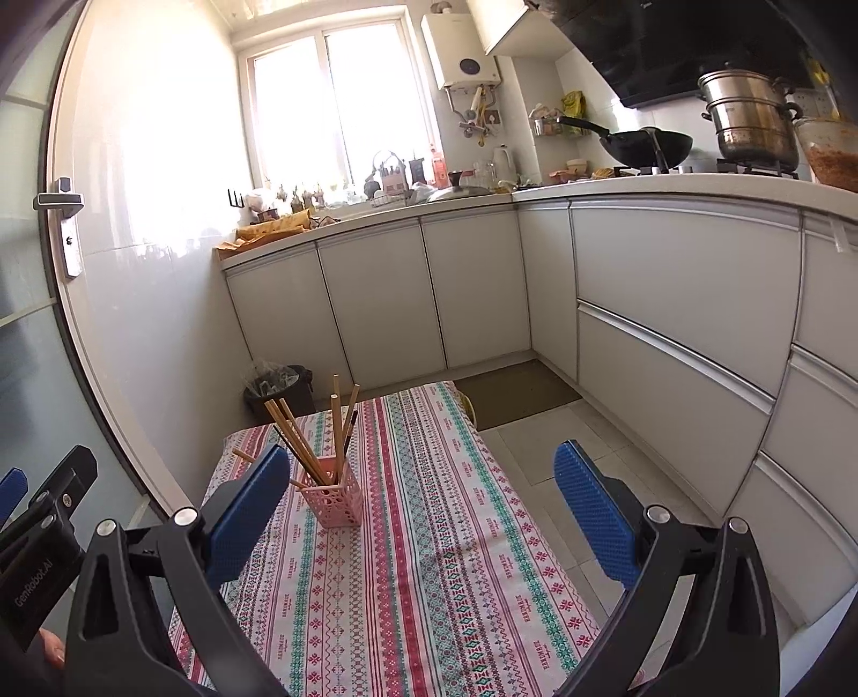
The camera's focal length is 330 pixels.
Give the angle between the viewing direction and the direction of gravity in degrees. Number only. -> 68
